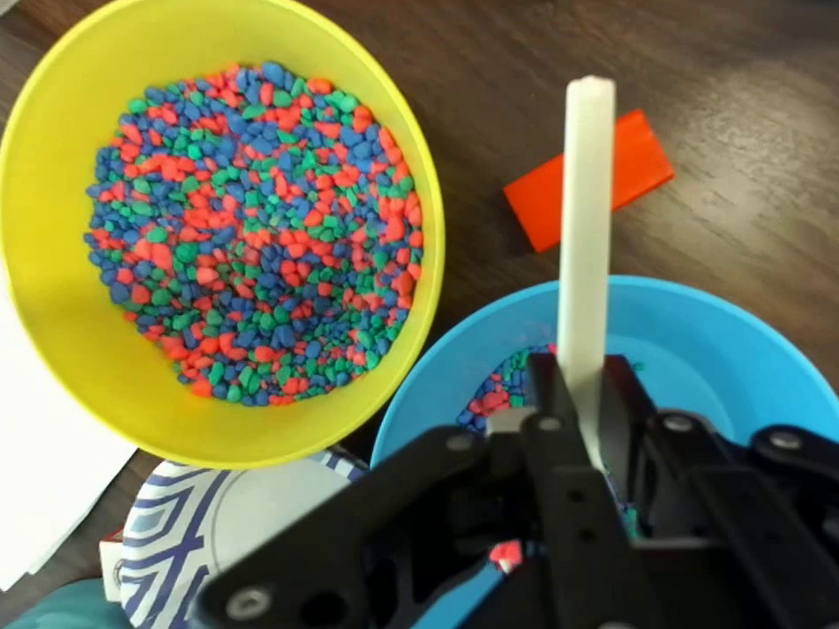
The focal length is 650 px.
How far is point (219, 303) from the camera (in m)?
0.291
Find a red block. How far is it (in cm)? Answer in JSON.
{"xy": [640, 166], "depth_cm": 24.5}
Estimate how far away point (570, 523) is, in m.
0.091
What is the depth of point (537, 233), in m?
0.254
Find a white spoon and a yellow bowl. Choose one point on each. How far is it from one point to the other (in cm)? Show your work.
White spoon: at (588, 214), depth ~ 15.1 cm
Yellow bowl: at (41, 197), depth ~ 25.7 cm
Gap in the image plane ~ 19.8 cm
Depth gap = 25.7 - 15.1 = 10.6 cm
Total distance = sqrt(gap in the image plane**2 + depth gap**2) = sqrt(19.8**2 + 10.6**2) = 22.5 cm
